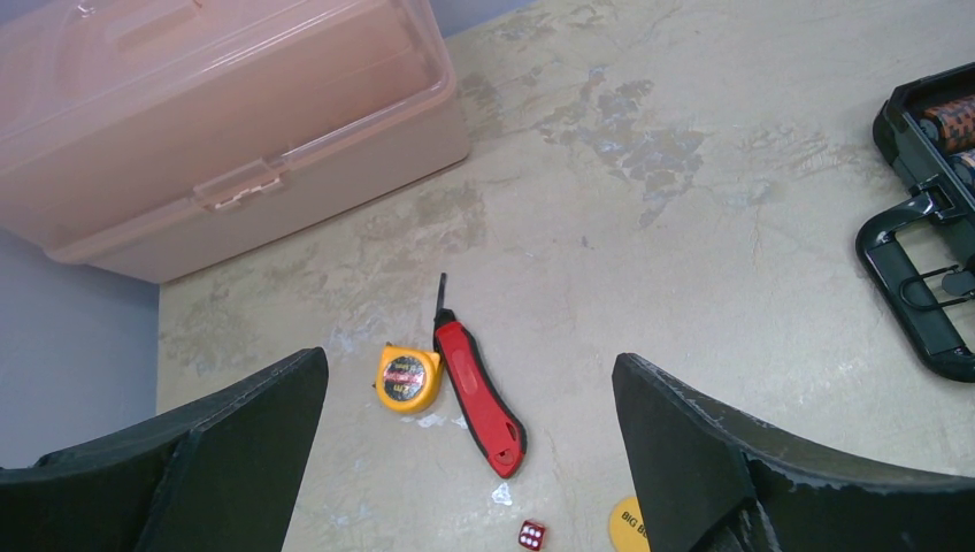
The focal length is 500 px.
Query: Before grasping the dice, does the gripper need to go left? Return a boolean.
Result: False
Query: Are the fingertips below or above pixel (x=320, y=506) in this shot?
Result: The fingertips appear above pixel (x=320, y=506) in the shot.
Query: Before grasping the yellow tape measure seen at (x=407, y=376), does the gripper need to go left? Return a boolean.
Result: True
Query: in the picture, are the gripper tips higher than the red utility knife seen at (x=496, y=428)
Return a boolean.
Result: True.
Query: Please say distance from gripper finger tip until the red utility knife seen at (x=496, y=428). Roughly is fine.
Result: 28 centimeters away.
